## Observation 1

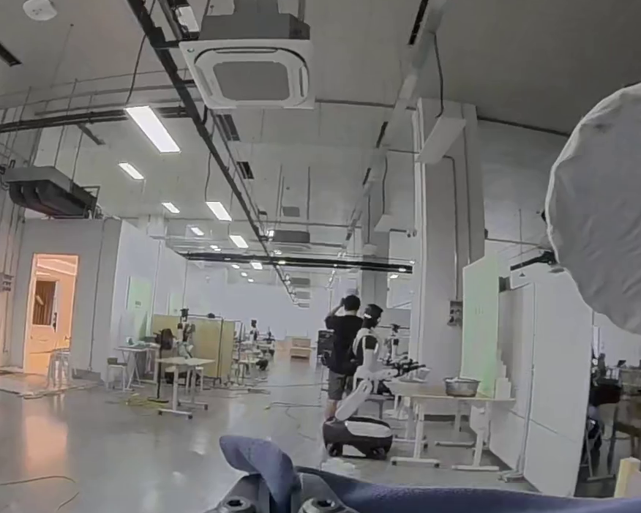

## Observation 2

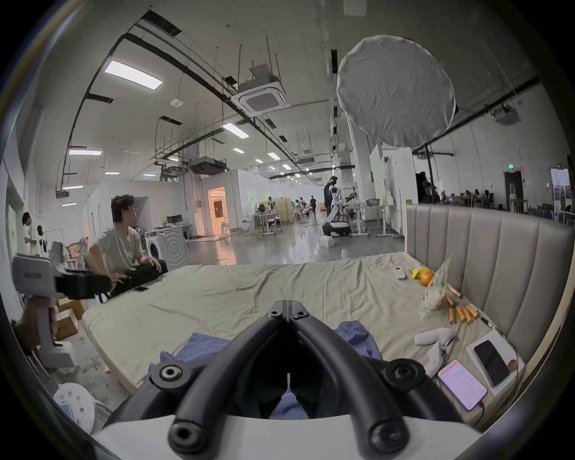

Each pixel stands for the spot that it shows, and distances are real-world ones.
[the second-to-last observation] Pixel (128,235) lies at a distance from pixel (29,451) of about 4.8 meters.
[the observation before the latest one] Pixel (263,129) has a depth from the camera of 7.9 meters.
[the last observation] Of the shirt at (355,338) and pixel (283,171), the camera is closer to the shirt at (355,338).
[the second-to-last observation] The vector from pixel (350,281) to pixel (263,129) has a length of 3.4 meters.
